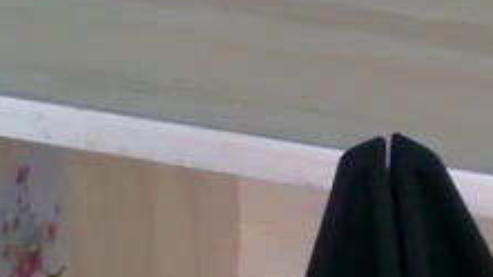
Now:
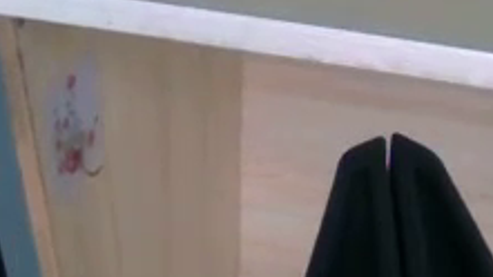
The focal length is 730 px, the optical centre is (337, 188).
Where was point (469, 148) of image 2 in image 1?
hidden
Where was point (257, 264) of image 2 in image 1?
out of view
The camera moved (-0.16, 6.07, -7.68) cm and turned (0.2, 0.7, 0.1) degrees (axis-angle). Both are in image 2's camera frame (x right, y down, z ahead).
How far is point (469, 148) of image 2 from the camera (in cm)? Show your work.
In image 1: hidden, so can't triangulate
Depth by eye ~ 89.6 cm
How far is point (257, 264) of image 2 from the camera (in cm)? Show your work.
In image 1: out of view, so can't triangulate
Depth by eye ~ 106.0 cm
